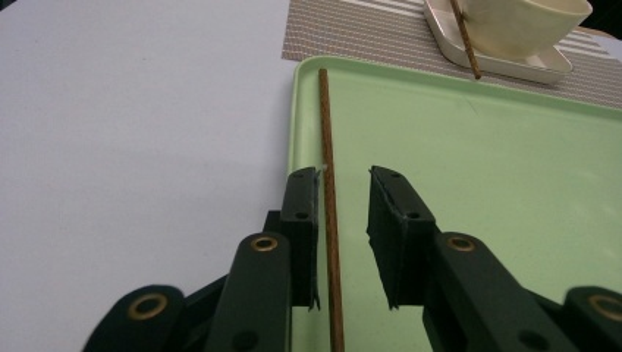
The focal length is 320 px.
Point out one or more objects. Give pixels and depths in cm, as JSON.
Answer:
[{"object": "pale green tray", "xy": [514, 220], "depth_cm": 19.9}, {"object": "thin brown chopstick", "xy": [327, 182], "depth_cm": 18.4}]

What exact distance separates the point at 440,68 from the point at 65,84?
312mm

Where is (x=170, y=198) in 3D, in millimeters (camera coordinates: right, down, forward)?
(-72, 12, 163)

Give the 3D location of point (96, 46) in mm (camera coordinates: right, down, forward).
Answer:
(-157, -95, 231)

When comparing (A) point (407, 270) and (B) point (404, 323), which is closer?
(A) point (407, 270)

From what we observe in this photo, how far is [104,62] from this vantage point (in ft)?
0.726

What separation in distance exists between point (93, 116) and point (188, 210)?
90 millimetres

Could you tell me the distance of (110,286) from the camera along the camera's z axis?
0.431 feet

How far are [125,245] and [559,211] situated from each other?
0.853ft

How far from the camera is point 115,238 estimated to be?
0.474 feet

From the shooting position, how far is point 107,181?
16.2 cm

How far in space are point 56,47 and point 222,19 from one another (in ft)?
0.430

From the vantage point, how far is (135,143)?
181 mm

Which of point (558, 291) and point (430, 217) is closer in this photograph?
point (430, 217)

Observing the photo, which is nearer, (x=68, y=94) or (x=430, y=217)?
(x=430, y=217)

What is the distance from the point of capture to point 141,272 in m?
0.137

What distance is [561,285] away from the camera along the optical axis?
174mm

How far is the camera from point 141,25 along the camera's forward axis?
25.9 centimetres
